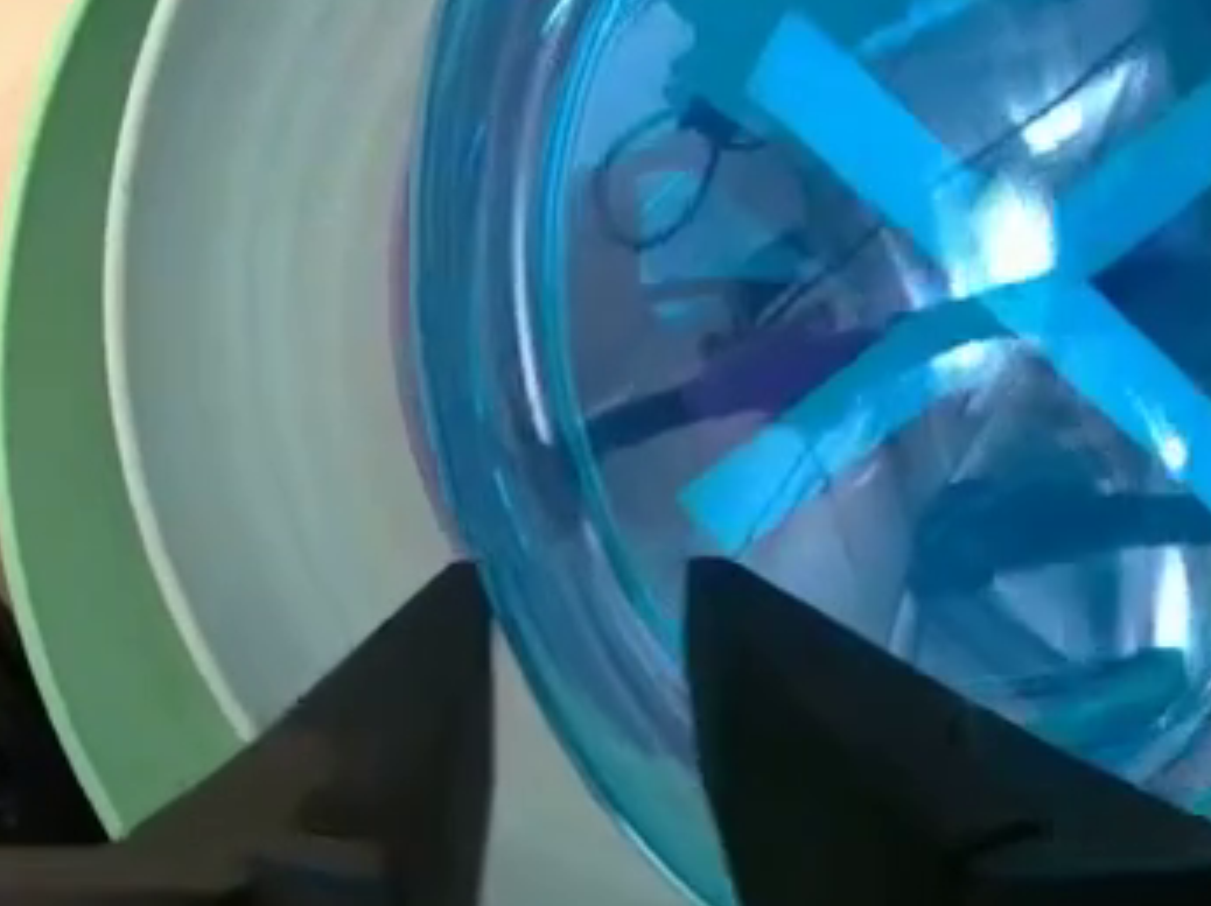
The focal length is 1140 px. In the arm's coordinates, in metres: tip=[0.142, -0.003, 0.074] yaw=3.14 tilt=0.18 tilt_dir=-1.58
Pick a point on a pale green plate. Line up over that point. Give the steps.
Pale green plate: pixel (260, 376)
Where the gripper would land: (550, 508)
Gap right in the image: about -0.042 m
Gap up in the image: about 0.016 m
Image right, in the arm's axes = (cos(yaw), sin(yaw)) = (cos(3.14), sin(3.14)) = (-1.000, 0.002)
Image up, in the arm's axes = (-sin(yaw), cos(yaw)) = (-0.002, -1.000)
Move = gap right * image right + gap up * image up = -0.042 * (-1.000, 0.002) + 0.016 * (-0.002, -1.000) = (0.042, -0.016) m
Goal = tip + move = (0.142, -0.003) + (0.042, -0.016) = (0.184, -0.019) m
Length of the move = sqrt(0.042^2 + (-0.016)^2) = 0.045 m
Lined up before the move (within 0.02 m)? 0.045 >= 0.02, so no
